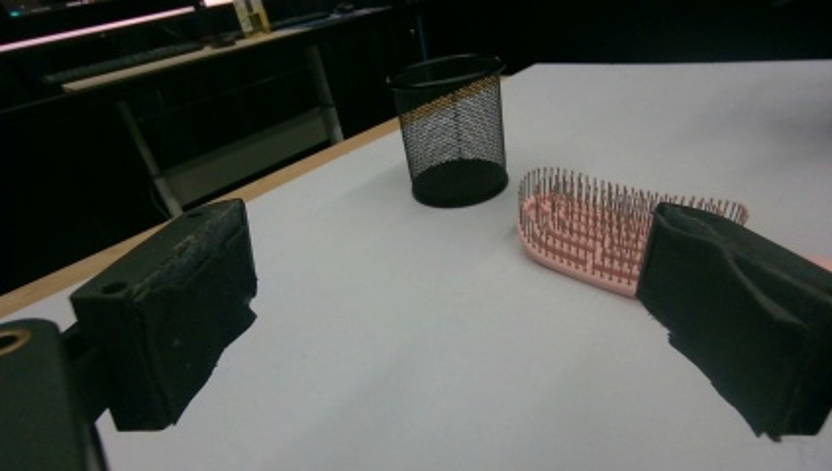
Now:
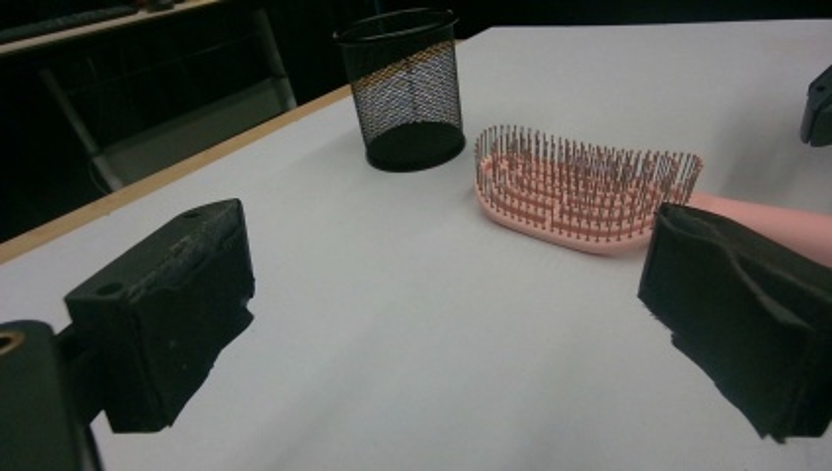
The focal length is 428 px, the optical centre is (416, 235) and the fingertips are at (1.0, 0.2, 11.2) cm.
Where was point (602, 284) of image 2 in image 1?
[641, 325]
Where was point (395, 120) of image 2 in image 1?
[440, 156]
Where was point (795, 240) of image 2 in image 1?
out of view
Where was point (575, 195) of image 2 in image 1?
[618, 238]
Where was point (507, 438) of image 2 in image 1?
out of view
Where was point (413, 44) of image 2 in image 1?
[460, 86]
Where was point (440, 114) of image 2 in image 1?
[484, 153]
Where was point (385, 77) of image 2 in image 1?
[431, 112]
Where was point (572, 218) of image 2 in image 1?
[613, 262]
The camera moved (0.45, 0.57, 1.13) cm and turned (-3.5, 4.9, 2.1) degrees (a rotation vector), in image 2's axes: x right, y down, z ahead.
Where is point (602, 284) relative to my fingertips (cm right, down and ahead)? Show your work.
In image 1: (641, 325)
Lens distortion: small
Without the rotation = (641, 325) rotated by (3.5, -4.9, -2.1) degrees = (597, 288)
Shift in x = 597 - 602 = -5 px, too small to triangulate
Depth by eye: about 20.4 cm
Right of the camera = (x - centre x) * depth / focal length = (602 - 416) * 20.4 / 428 = 8.9 cm
Down from the camera = (y - centre y) * depth / focal length = (284 - 235) * 20.4 / 428 = 2.3 cm
Offset = (right, down, depth) - fingertips = (8.9, 2.3, 20.4) - (1.0, 0.2, 11.2) = (7.9, 2.1, 9.2) cm
Between the fingers? no
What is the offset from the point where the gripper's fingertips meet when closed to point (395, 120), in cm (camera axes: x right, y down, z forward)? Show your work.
In image 1: (440, 156)
Lens distortion: small
Without the rotation = (440, 156) rotated by (3.5, -4.9, -2.1) degrees = (400, 129)
Shift in y = 129 - 120 = 9 px, too small to triangulate
Depth by eye: about 30.9 cm
Right of the camera = (x - centre x) * depth / focal length = (395 - 416) * 30.9 / 428 = -1.5 cm
Down from the camera = (y - centre y) * depth / focal length = (120 - 235) * 30.9 / 428 = -8.3 cm
Offset = (right, down, depth) - fingertips = (-1.5, -8.3, 30.9) - (1.0, 0.2, 11.2) = (-2.5, -8.5, 19.7) cm
Between the fingers? no
